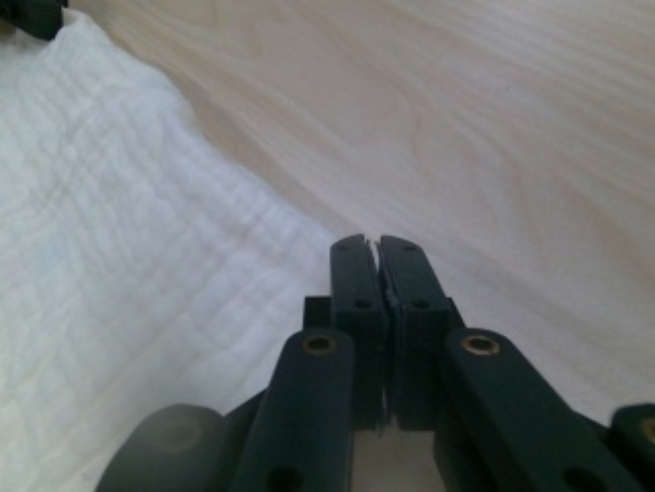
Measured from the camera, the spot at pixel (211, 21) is 21 cm away.
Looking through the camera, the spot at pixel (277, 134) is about 16 cm away.
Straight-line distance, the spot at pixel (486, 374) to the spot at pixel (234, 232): 8 cm.
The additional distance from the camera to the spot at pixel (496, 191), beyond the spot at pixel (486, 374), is 7 cm.
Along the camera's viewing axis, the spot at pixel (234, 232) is 12 cm out.
